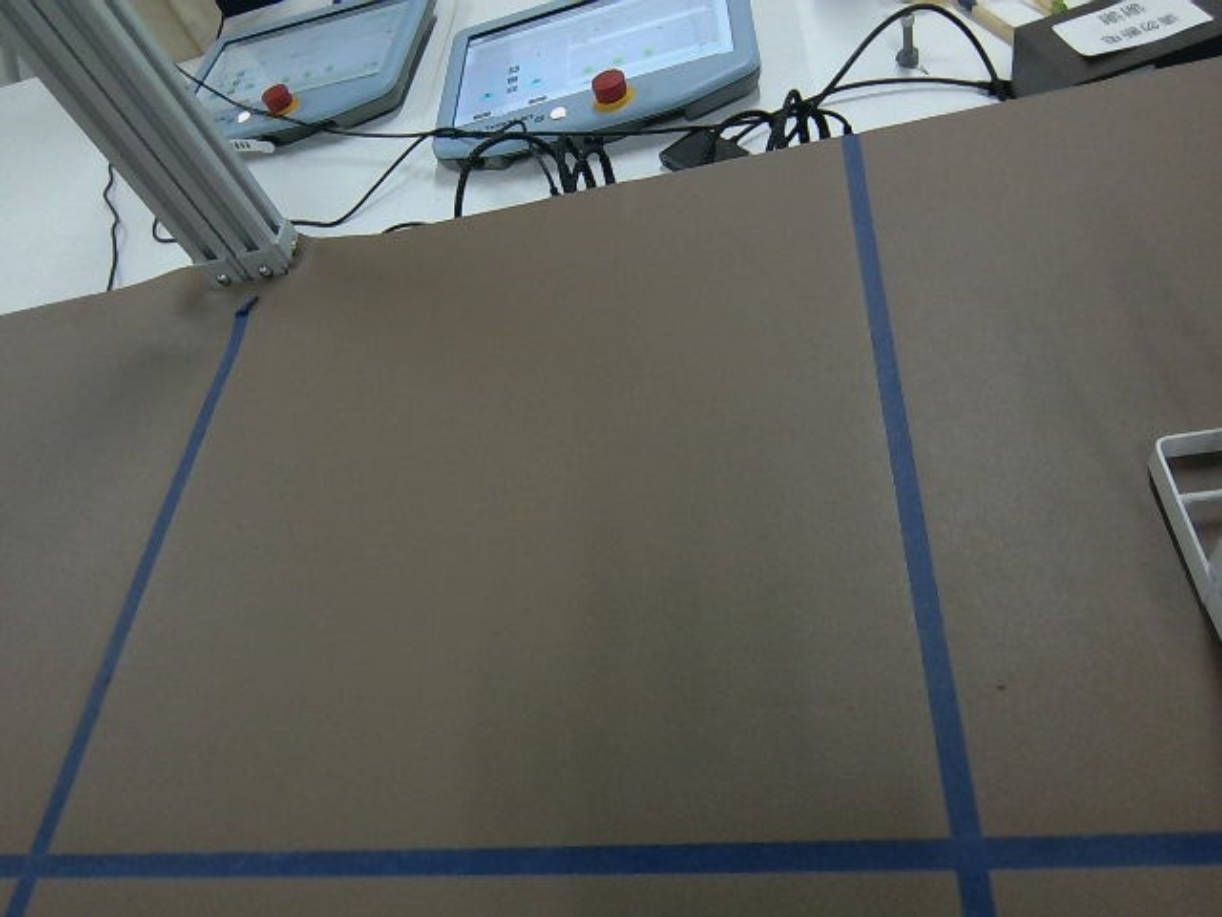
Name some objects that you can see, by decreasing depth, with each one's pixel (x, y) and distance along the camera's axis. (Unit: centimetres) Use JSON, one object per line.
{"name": "small black adapter", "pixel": [701, 148], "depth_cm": 70.7}
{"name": "aluminum extrusion post", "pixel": [98, 60], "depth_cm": 47.9}

